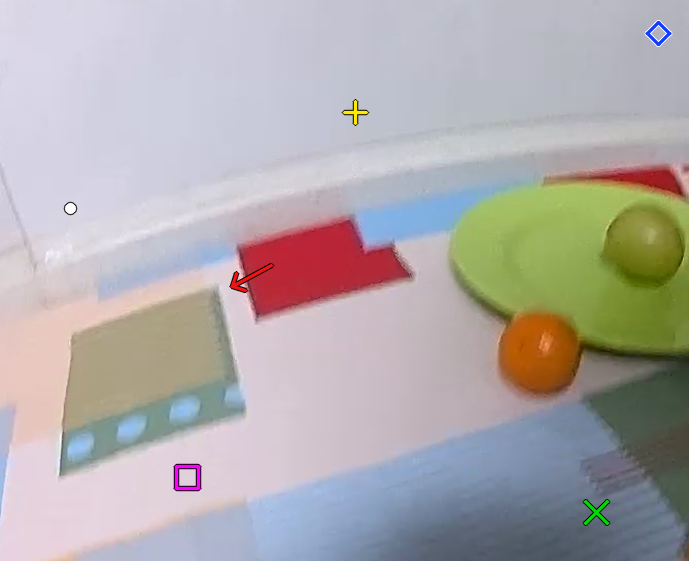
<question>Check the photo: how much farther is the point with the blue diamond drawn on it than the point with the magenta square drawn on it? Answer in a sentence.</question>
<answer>My estimate is 193 millimeters.</answer>
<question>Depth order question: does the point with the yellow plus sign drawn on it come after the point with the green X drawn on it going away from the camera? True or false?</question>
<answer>true</answer>
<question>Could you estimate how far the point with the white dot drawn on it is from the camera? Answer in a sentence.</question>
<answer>It's about 431 millimeters away.</answer>
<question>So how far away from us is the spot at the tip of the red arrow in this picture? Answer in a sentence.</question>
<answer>It's 430 millimeters away.</answer>
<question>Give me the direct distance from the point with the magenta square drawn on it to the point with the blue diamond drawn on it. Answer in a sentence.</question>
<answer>My estimate is 502 millimeters.</answer>
